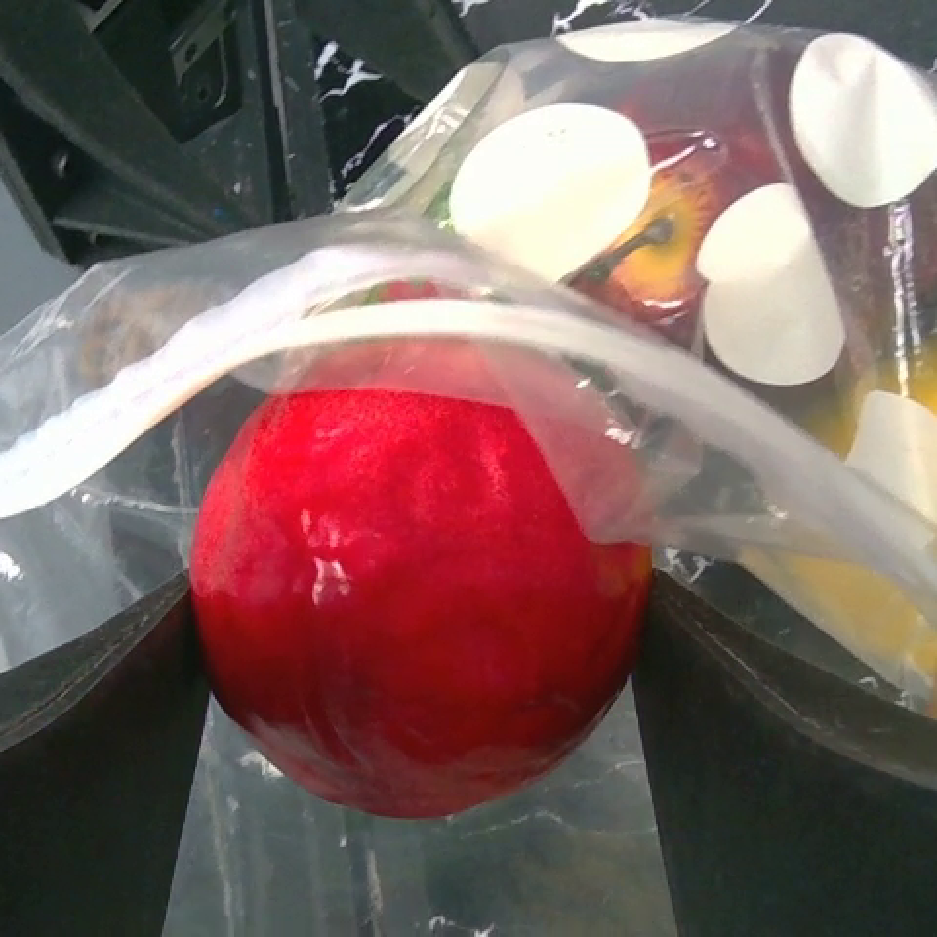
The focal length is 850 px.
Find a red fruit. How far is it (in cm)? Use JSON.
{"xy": [418, 613], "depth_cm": 10.7}
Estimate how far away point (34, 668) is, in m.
0.097
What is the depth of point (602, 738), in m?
0.266
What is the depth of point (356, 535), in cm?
10.7
